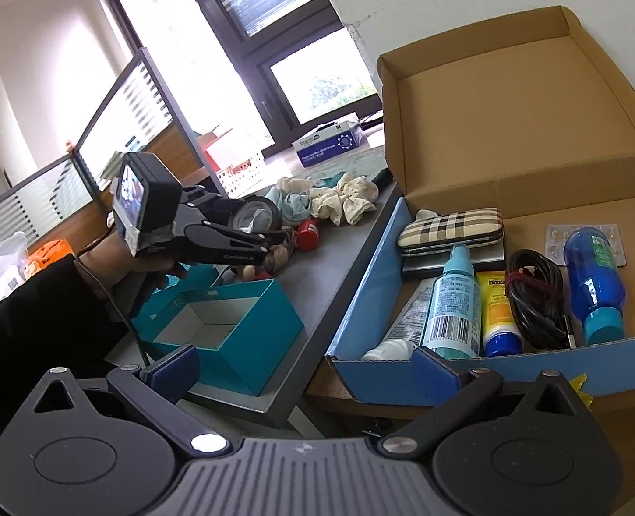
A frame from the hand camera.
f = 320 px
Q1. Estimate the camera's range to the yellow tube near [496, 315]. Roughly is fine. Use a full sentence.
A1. From the lens, the yellow tube near [496, 315] is about 19 centimeters away.

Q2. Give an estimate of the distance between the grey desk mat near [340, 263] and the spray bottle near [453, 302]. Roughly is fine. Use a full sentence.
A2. As the crow flies, the grey desk mat near [340, 263] to the spray bottle near [453, 302] is 17 centimeters.

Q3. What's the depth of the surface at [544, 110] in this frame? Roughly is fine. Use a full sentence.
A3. Seen from the camera, the surface at [544, 110] lies at a depth of 29 centimeters.

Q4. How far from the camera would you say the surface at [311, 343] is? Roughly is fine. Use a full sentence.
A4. In camera coordinates, the surface at [311, 343] has a depth of 27 centimeters.

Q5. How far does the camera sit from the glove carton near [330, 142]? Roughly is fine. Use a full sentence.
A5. Relative to the camera, the glove carton near [330, 142] sits at a depth of 64 centimeters.

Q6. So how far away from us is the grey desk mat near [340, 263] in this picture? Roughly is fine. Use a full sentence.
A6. The image puts the grey desk mat near [340, 263] at a depth of 36 centimeters.

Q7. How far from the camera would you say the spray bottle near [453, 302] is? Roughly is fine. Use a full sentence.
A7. The camera is separated from the spray bottle near [453, 302] by 21 centimeters.

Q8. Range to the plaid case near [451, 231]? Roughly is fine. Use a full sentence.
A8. The distance from the camera to the plaid case near [451, 231] is 28 centimeters.

